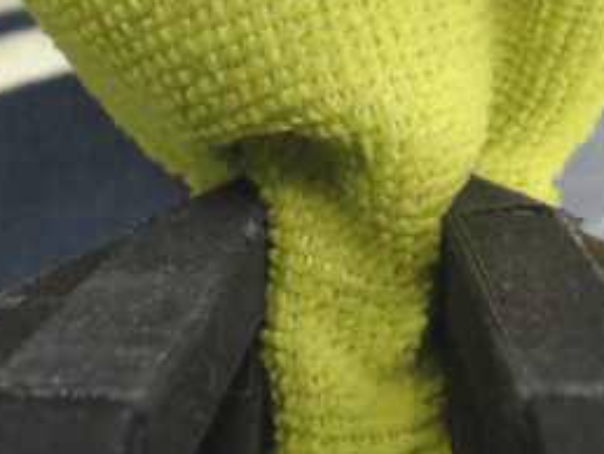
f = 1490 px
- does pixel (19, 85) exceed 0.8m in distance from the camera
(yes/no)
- no
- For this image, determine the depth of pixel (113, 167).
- That's 0.35m.
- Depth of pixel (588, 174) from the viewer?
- About 0.36m.
